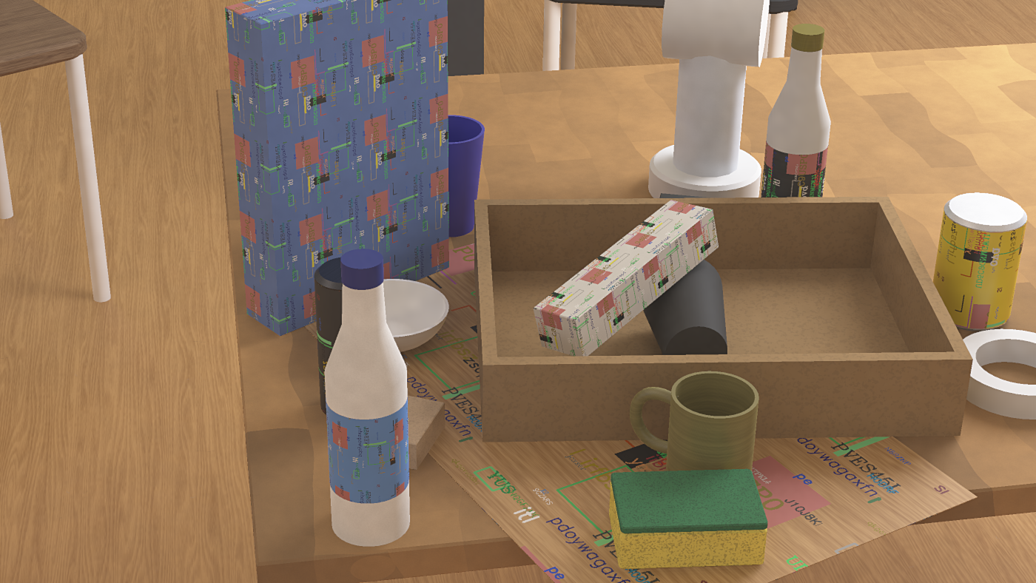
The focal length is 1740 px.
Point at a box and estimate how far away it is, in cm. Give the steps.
Pixel: (626, 279)
Endpoints: (606, 251), (648, 305)
Apparent span = √((648 - 606)² + (305 - 251)²) = 68 px
True span ≈ 5.9 cm
Depth = focal length · true span / apparent span = 1740 · 5.9 / 68 = 151.0 cm
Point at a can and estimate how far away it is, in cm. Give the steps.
Pixel: (979, 259)
Endpoints: (967, 330), (988, 194)
Apparent span = √((988 - 967)² + (330 - 194)²) = 138 px
True span ≈ 12.6 cm
Depth = focal length · true span / apparent span = 1740 · 12.6 / 138 = 158.9 cm
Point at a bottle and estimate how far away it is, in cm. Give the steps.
Pixel: (367, 413)
Endpoints: (326, 398), (407, 396)
Apparent span = √((407 - 326)² + (398 - 396)²) = 81 px
True span ≈ 5.9 cm
Depth = focal length · true span / apparent span = 1740 · 5.9 / 81 = 126.7 cm
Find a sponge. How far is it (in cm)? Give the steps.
Pixel: (687, 519)
Endpoints: (611, 520), (765, 516)
Apparent span = √((765 - 611)² + (520 - 516)²) = 154 px
True span ≈ 11.4 cm
Depth = focal length · true span / apparent span = 1740 · 11.4 / 154 = 128.8 cm
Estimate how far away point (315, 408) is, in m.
1.476
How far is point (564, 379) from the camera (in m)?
1.407
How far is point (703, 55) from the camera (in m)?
1.739
